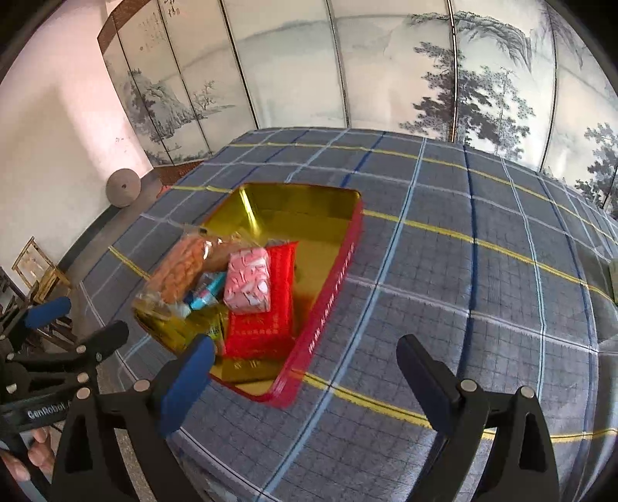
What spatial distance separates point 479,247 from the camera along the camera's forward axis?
23.4 cm

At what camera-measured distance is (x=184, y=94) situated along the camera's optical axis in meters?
1.09

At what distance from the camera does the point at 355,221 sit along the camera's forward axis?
0.23 metres

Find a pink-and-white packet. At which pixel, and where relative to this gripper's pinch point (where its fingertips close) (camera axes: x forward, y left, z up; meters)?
[247,286], offset (0.036, 0.041, 0.023)

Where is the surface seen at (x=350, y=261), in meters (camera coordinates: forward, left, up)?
(0.249, -0.049, 0.006)

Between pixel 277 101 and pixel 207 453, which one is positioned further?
pixel 277 101

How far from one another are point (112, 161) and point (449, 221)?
10.551 ft

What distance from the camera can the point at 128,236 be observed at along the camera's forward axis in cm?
40.4

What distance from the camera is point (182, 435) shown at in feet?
0.50

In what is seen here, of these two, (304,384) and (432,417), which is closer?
(432,417)

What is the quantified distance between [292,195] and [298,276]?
116mm

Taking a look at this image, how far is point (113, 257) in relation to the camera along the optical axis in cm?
36.6

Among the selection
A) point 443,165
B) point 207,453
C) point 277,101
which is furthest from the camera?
point 277,101

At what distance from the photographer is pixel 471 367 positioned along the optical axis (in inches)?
6.10

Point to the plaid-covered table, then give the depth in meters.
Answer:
[483, 294], 0.196 meters

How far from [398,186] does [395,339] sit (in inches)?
9.84

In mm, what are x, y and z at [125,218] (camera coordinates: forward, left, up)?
(2008, 1946, 527)

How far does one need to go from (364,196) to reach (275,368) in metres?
0.27

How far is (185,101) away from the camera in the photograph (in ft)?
3.71
